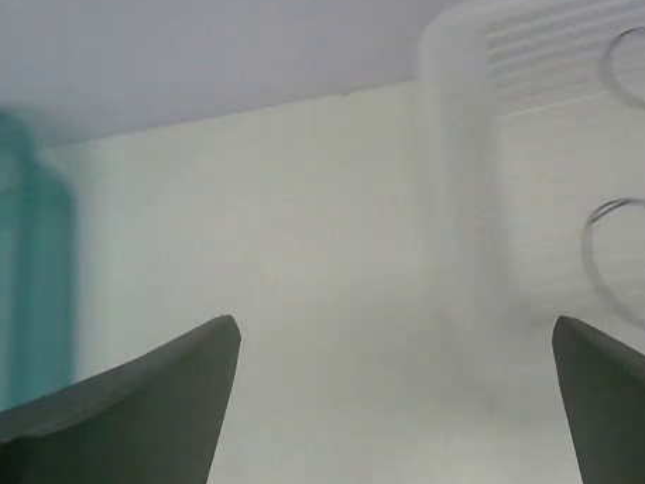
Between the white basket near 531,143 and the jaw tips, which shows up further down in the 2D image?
The jaw tips
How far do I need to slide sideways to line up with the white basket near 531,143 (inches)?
Right: 4.5 inches
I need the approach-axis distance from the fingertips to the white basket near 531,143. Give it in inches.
Approx. 12.1 inches
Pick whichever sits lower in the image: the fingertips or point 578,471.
Point 578,471
